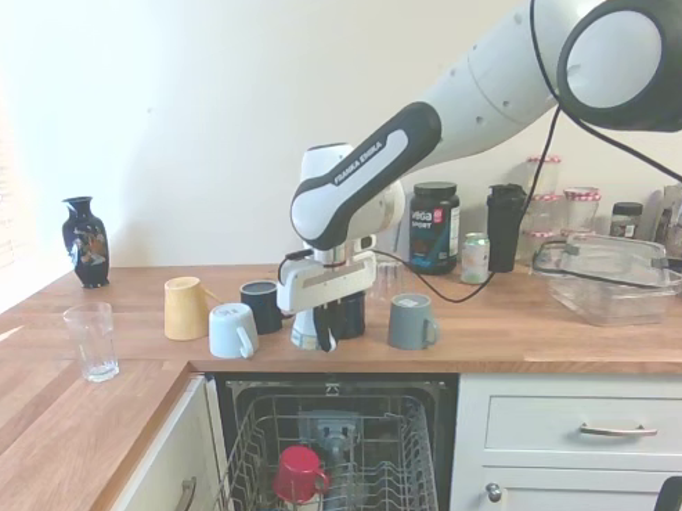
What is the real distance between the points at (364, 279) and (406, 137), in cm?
37.1
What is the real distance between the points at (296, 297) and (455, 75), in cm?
40.1
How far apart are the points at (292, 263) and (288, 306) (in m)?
0.069
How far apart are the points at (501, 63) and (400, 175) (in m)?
0.156
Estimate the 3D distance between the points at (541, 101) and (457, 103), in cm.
8.4
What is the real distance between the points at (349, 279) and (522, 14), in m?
0.485
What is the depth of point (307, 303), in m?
0.909
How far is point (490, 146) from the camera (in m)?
0.637
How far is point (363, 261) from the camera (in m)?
0.960
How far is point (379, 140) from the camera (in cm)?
65.0
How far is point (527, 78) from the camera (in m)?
0.547
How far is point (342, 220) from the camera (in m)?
0.722
